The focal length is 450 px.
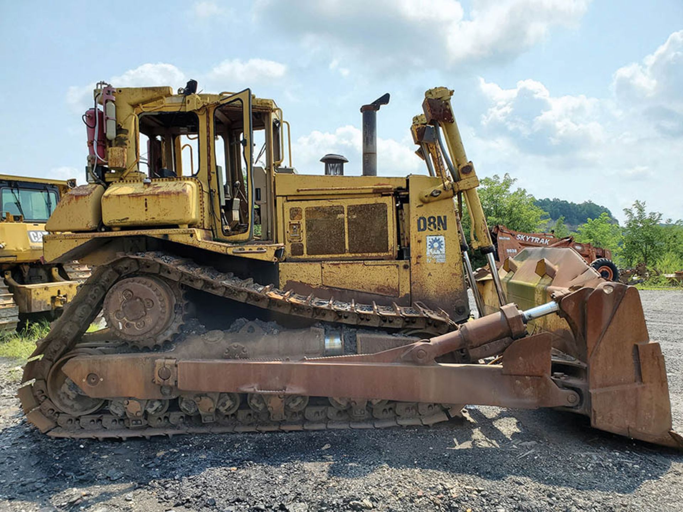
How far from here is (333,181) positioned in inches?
198

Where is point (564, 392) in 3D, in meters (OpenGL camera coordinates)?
(1.97, -1.21, -3.95)

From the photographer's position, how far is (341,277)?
493cm

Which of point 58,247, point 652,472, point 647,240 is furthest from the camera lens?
point 647,240

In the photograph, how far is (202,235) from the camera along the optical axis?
175 inches

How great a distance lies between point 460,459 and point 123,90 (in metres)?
4.83

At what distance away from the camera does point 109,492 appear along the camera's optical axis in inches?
136

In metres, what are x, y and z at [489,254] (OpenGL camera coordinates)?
(1.68, 0.02, -5.06)

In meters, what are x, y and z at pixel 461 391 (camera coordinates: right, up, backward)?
(1.09, -1.23, -4.05)

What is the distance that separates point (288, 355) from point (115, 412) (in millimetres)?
1780

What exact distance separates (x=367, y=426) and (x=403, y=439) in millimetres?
360

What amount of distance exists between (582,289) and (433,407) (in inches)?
69.0

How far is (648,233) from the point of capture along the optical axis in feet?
87.2

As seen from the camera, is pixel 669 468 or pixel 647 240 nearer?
pixel 669 468

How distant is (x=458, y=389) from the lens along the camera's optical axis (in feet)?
13.3

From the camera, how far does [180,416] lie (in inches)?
172

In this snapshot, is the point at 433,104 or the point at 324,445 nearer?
the point at 324,445

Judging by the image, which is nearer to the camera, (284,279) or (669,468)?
(669,468)

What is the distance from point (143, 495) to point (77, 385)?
5.43 ft

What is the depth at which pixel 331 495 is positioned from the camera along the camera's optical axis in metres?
3.29

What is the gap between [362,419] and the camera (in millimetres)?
4332

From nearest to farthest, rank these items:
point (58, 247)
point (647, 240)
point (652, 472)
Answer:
point (652, 472) → point (58, 247) → point (647, 240)

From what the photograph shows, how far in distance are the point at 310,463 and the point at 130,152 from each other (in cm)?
353
